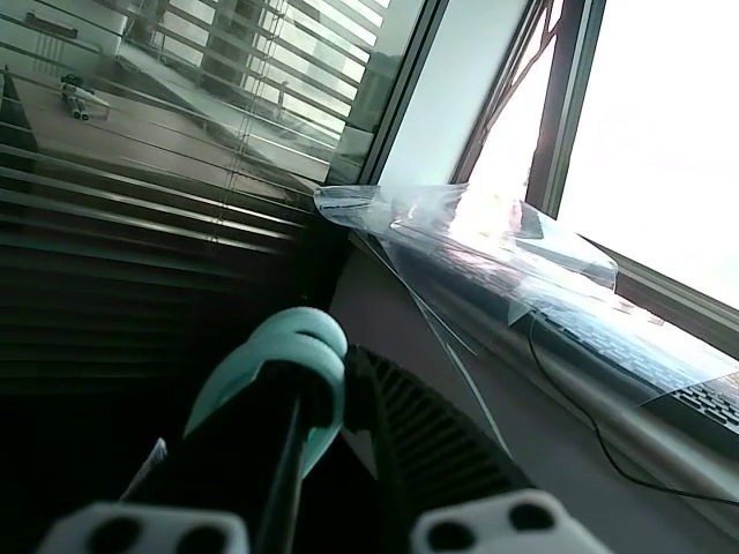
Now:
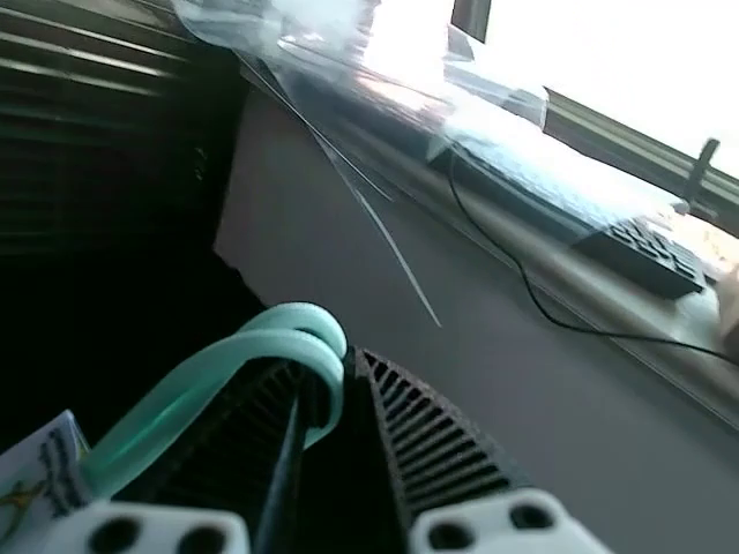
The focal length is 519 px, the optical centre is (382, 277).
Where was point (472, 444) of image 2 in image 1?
on the gripper
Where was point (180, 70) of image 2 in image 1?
[297, 234]
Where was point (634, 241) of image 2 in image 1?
[703, 406]
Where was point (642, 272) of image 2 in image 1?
[710, 435]
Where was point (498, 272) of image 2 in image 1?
[574, 426]
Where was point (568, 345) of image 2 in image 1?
[644, 502]
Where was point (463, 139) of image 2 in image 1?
[541, 305]
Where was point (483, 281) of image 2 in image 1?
[560, 433]
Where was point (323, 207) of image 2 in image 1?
[411, 352]
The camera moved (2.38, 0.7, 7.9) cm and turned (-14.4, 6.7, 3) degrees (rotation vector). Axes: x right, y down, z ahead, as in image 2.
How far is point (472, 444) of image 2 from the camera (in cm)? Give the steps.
In image 1: it moves with the camera, so can't triangulate
Depth by eye ≈ 9.7 cm
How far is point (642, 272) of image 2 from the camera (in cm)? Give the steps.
In image 1: (710, 435)
Lens distortion: small
With the camera's turn undone = (710, 435) rotated by (14.4, -6.7, -3) degrees = (624, 281)
Shift in x = 624 - 642 = -18 px
Pixels from centre = 624 - 382 = 242 px
Depth = (focal length × move right - pixels from centre × move ahead) / shift = (519 × 2.38 - 242 × 7.9) / (-18) = (1235.22 - 1911.8) / (-18) = -676.58 / (-18) = 37.6 cm
